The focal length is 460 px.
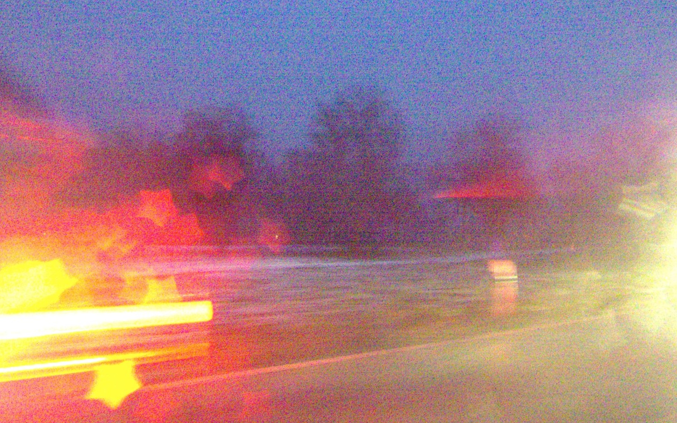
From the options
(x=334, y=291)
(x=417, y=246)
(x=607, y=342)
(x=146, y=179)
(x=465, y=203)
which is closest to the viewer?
(x=146, y=179)

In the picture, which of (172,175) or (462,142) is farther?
(462,142)

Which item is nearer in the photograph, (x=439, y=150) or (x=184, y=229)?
(x=184, y=229)

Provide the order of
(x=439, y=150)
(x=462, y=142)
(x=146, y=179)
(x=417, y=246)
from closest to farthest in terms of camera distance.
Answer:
(x=146, y=179) < (x=417, y=246) < (x=462, y=142) < (x=439, y=150)

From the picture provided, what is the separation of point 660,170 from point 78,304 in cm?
4677

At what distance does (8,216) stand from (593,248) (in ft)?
95.4

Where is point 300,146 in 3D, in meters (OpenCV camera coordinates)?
(-1.87, -3.07, 22.74)

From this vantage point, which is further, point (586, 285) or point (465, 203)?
point (465, 203)

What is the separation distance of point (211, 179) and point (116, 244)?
0.53m

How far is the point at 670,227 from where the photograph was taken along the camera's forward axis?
6393cm

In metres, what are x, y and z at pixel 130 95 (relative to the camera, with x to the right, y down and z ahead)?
(-0.95, -0.51, 2.12)

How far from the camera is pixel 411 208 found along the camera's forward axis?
59124 millimetres

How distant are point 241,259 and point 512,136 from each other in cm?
3518

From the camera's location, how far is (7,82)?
1.91m

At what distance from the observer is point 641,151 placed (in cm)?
4456

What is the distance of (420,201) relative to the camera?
58655 mm

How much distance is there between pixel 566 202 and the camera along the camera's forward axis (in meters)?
46.8

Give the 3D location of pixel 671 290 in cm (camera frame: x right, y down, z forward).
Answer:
(796, 184, 1115)

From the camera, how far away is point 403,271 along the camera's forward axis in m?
14.9

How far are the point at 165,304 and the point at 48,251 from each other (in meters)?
0.54

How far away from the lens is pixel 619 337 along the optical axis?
6863mm

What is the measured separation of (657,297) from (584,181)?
1792 centimetres

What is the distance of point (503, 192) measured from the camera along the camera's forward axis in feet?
105
